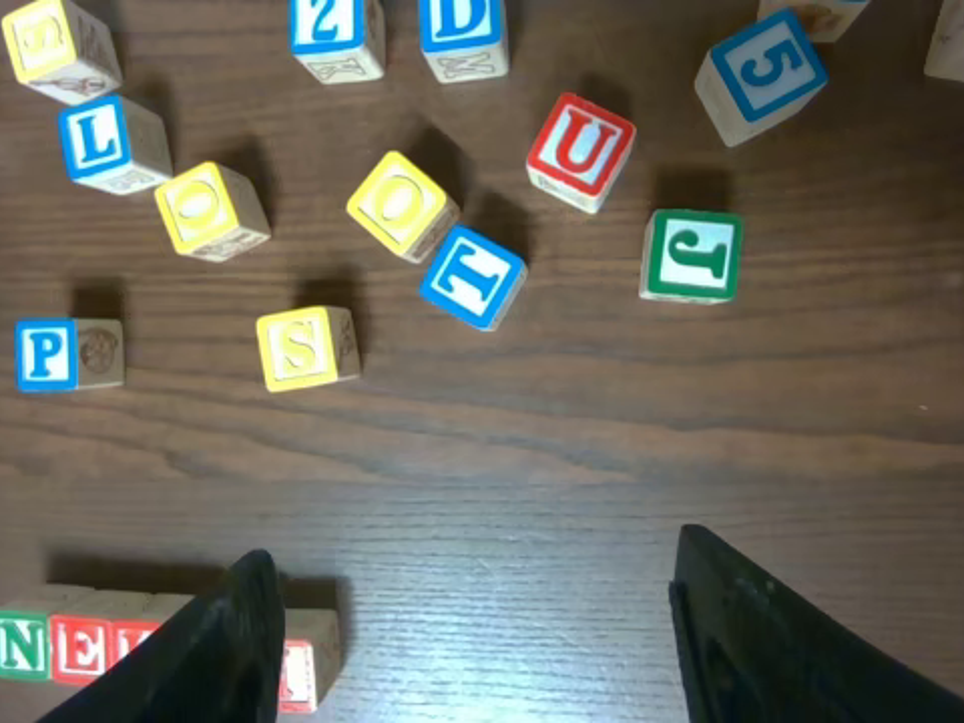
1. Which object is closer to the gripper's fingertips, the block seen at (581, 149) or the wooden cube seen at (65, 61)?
The block.
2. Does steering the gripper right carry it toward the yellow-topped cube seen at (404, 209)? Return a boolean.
False
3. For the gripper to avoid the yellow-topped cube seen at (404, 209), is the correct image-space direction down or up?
Down.
